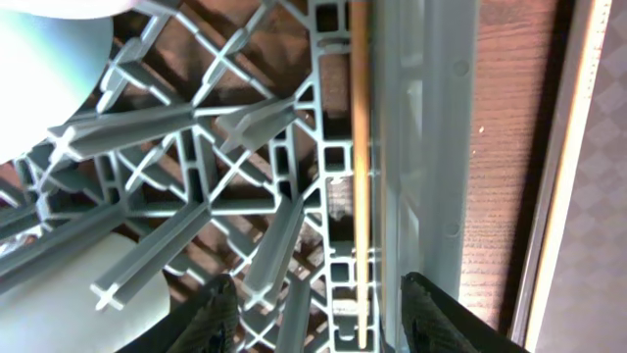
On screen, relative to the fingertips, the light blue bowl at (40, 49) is higher.
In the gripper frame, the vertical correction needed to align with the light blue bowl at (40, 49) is 6.5 cm up.
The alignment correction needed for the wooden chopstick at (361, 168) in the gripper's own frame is 2.4 cm right and 0.5 cm up.
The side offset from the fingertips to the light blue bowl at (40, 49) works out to 8.6 cm left.
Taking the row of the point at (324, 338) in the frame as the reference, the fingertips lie above it.
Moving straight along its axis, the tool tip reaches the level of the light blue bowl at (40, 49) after 3.7 cm.
